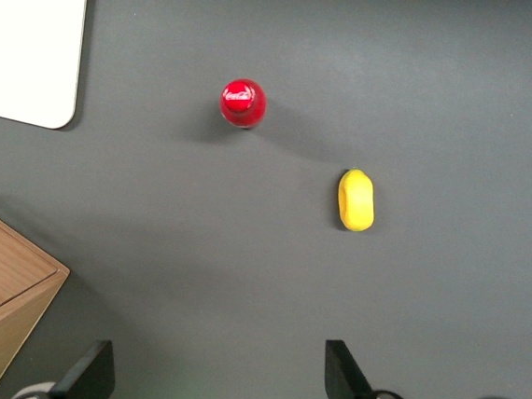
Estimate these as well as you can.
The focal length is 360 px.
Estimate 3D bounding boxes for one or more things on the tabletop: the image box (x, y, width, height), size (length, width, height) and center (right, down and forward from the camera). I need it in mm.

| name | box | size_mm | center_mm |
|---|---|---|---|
| red ball | [220, 78, 47, 51] | [41, 40, 180] | [-22, -102, 418] |
| yellow oblong object | [338, 169, 36, 62] | [79, 41, 48] | [119, -2, 503] |

